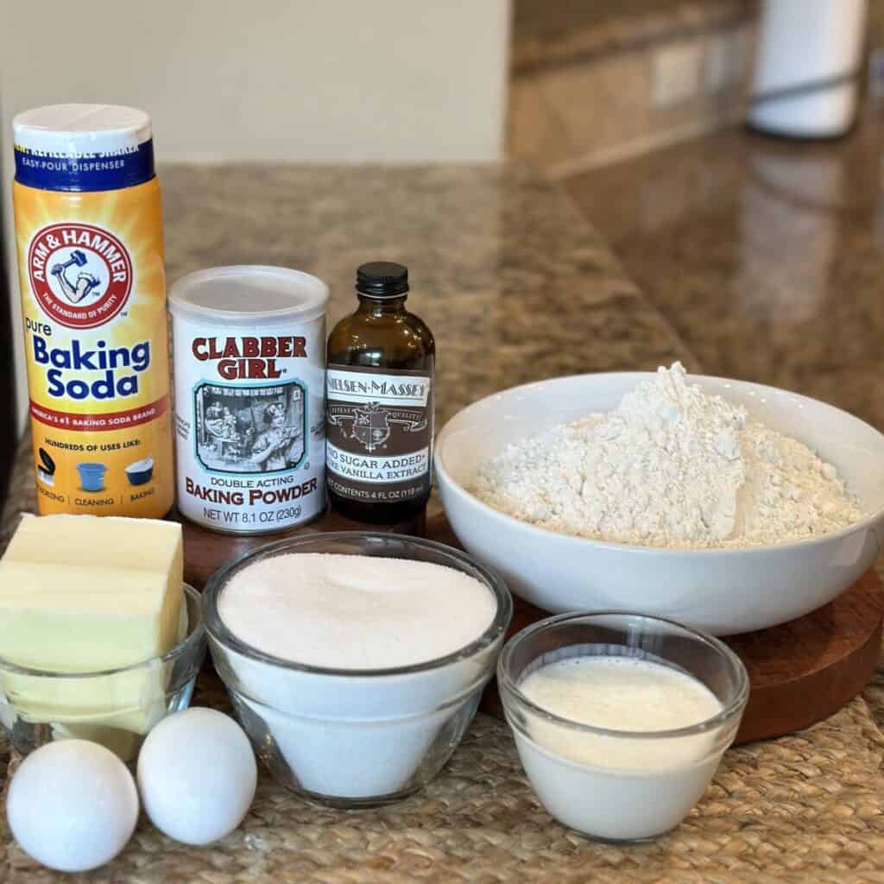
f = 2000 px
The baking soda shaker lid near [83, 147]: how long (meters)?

0.057 m

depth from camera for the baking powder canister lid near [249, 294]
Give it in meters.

0.922 m

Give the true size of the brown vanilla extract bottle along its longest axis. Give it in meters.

0.118 m

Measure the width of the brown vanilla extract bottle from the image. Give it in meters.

0.047 m

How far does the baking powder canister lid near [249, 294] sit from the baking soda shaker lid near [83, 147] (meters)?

0.127 m

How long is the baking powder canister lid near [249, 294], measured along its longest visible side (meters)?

0.073 m

